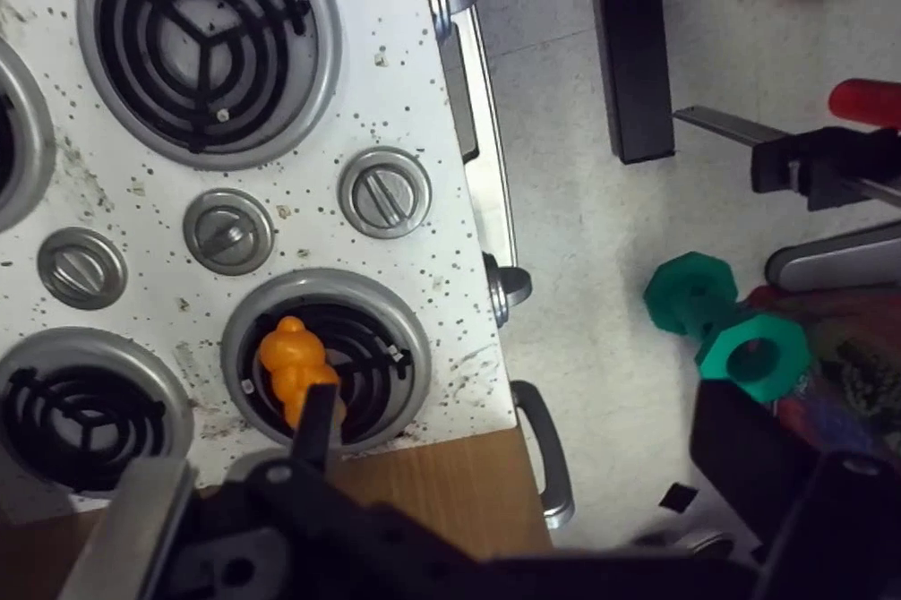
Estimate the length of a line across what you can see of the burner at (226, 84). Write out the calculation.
True size ≈ 12.6 cm
Endpoints: (96, 84), (332, 84)
Size in pixels = 332 - 96 = 236 px
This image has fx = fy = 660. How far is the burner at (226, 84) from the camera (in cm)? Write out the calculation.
Distance from the camera = focal length · true size / size in pixels = 660 · 12.6 / 236 = 35.2 cm
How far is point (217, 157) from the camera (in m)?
0.367
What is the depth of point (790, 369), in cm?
84.8
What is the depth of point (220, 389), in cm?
43.8
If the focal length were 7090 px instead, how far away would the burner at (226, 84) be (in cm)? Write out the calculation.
Distance from the camera = focal length · true size / size in pixels = 7090 · 12.6 / 236 = 378.5 cm
